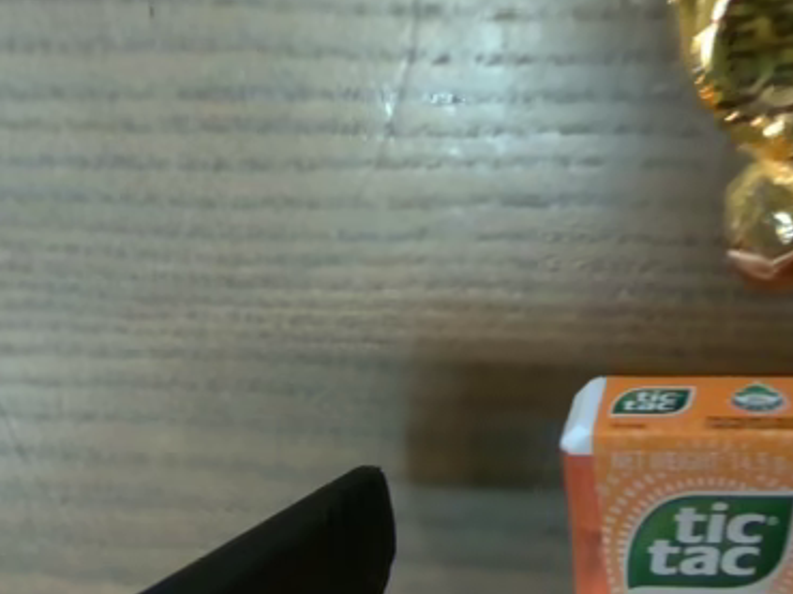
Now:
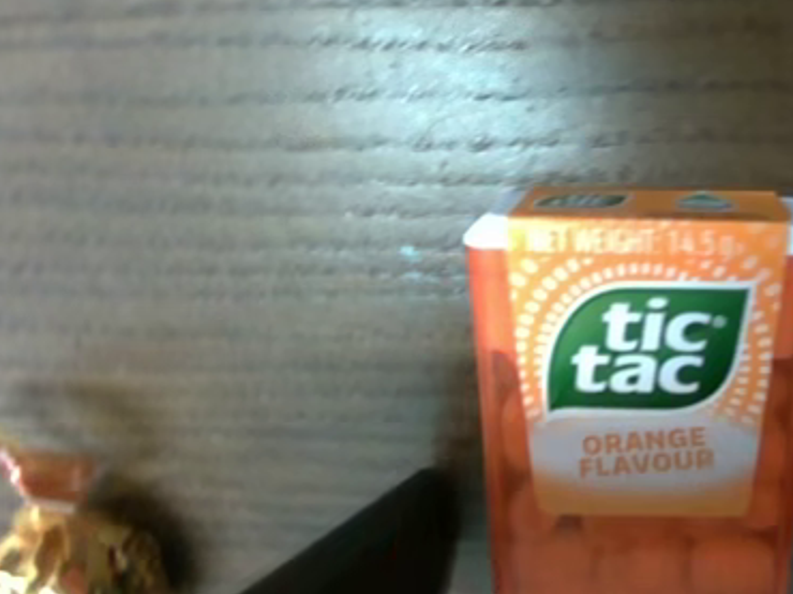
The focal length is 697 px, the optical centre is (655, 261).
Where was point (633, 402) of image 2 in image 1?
moved
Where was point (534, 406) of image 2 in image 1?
moved
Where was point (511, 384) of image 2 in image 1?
moved
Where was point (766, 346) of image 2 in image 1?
moved
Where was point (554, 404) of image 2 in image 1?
moved
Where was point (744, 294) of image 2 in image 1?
moved
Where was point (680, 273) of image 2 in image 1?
moved
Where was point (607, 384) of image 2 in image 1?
moved
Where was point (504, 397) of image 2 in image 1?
moved
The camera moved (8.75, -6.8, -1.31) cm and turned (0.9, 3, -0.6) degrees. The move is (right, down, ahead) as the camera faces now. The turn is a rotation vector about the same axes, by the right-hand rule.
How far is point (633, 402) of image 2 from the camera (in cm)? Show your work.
Same point in image 1: it moved, so can't triangulate
Depth by eye ≈ 7.0 cm
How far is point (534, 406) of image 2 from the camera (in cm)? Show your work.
Same point in image 1: it moved, so can't triangulate
Depth by eye ≈ 7.0 cm
